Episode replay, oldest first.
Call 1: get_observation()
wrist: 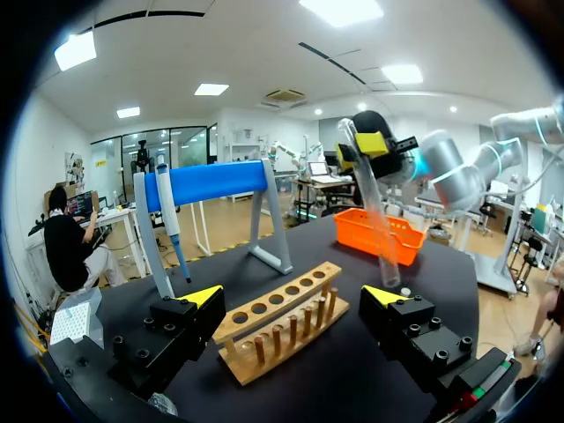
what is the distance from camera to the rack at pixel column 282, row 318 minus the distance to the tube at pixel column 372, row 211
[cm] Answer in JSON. {"answer_cm": 10.4}
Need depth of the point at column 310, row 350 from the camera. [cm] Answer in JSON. {"answer_cm": 24.3}
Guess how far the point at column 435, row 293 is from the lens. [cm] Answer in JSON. {"answer_cm": 32.5}
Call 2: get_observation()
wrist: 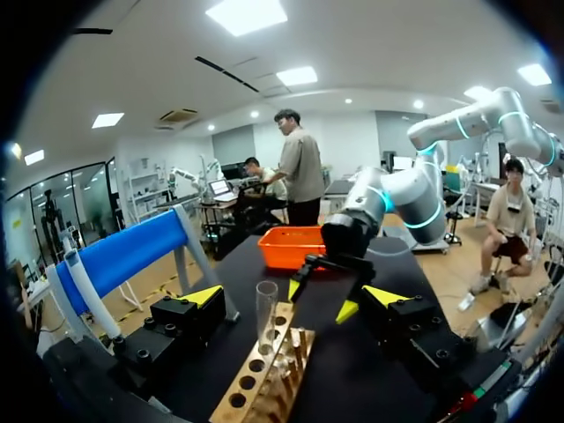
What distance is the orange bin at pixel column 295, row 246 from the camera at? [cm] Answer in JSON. {"answer_cm": 53.3}
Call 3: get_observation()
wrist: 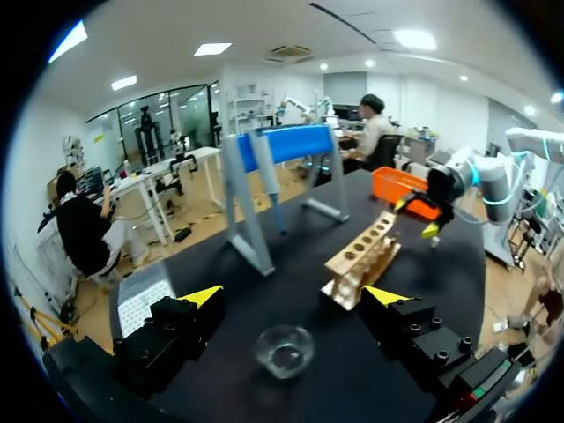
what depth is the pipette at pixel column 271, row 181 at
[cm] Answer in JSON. {"answer_cm": 31.4}
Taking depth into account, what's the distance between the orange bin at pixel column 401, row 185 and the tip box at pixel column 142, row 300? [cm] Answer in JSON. {"answer_cm": 77.2}
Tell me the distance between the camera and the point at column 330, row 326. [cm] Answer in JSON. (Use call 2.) {"answer_cm": 33.9}
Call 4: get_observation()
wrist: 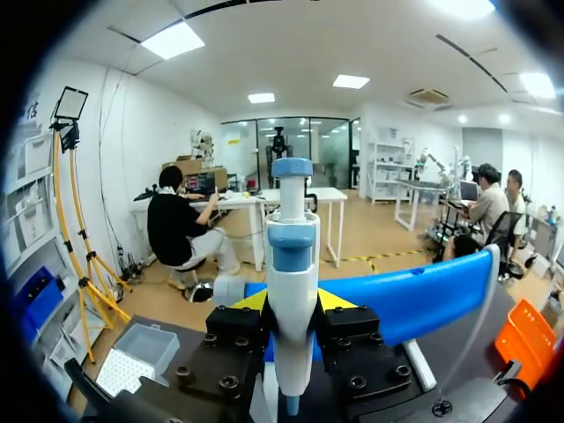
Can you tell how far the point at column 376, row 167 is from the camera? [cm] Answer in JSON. {"answer_cm": 396.4}
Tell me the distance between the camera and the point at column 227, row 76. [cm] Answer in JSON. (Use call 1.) {"answer_cm": 238.0}
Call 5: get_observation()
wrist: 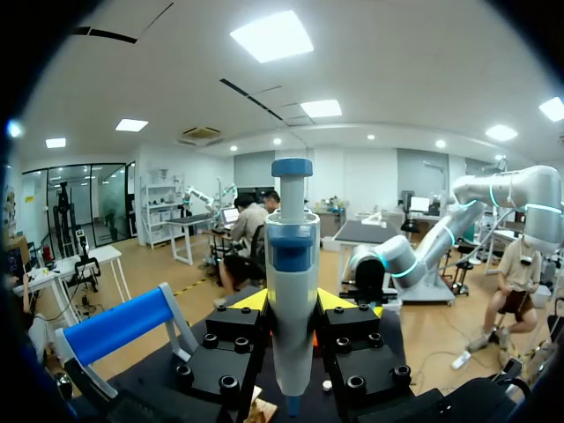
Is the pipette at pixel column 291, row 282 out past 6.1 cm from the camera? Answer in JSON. {"answer": true}
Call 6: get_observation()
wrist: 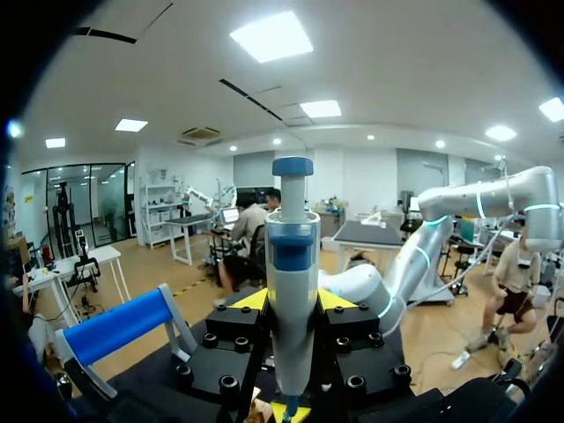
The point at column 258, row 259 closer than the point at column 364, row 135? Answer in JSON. {"answer": true}
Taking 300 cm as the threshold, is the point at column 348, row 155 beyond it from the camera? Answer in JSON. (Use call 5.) {"answer": true}
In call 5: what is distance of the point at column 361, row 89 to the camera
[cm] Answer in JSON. {"answer_cm": 194.1}
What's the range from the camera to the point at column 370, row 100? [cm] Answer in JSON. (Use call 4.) {"answer_cm": 355.1}
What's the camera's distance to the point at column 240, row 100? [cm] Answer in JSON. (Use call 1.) {"answer_cm": 368.6}
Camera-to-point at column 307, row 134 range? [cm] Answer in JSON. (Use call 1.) {"answer_cm": 575.7}
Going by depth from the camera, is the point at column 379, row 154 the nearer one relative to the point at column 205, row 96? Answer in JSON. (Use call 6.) {"answer": false}
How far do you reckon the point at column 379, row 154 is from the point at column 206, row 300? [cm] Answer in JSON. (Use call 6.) {"answer_cm": 520.4}
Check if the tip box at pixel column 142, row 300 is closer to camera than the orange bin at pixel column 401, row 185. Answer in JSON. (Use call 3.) {"answer": true}
